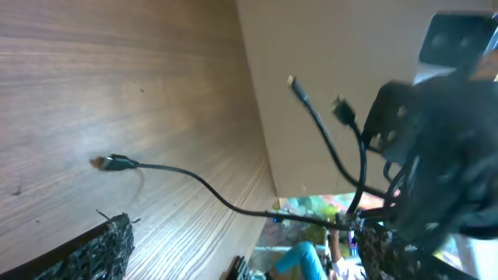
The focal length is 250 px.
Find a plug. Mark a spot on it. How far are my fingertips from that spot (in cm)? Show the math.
Where the fingertips would meet: pixel (247, 230), depth ≈ 9.5 cm
Plug: pixel (117, 162), depth ≈ 33.1 cm
Ahead = object depth - fingertip depth = 33.1 - 9.5 = 23.6 cm
Right of the fingertips ≈ -17.4 cm
Down from the fingertips ≈ -0.4 cm
Distance = sqrt(ahead^2 + right^2 + down^2) = sqrt(23.6^2 + (-17.4)^2 + (-0.4)^2) = 29.3 cm
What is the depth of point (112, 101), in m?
0.336
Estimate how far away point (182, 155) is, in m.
0.463
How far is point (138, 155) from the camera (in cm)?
36.7
